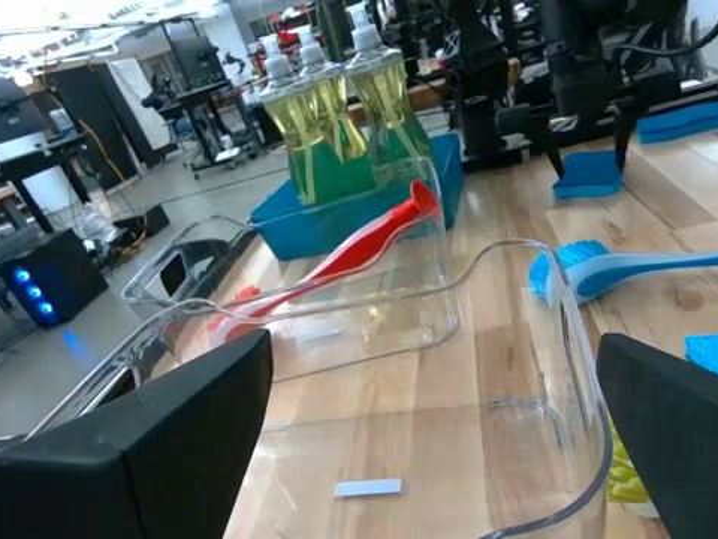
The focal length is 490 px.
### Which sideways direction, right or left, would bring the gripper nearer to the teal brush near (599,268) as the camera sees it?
Right.

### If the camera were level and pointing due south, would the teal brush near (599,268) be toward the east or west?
West.

